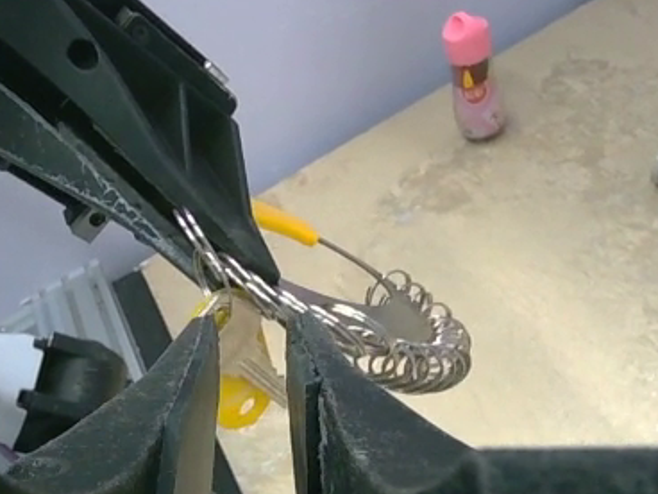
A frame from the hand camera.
Operator: Tell me whether point (0, 238) is closer to the camera than point (24, 147).
Robot: Nope.
Operator: Who's closer to the camera, point (397, 446) or point (415, 15)? Reply in plain English.
Robot: Looking at point (397, 446) and point (415, 15), the camera sits closer to point (397, 446).
Operator: Estimate the distance from the camera to point (371, 419). Reply in plain English.
Robot: Point (371, 419) has a depth from the camera of 0.089m.
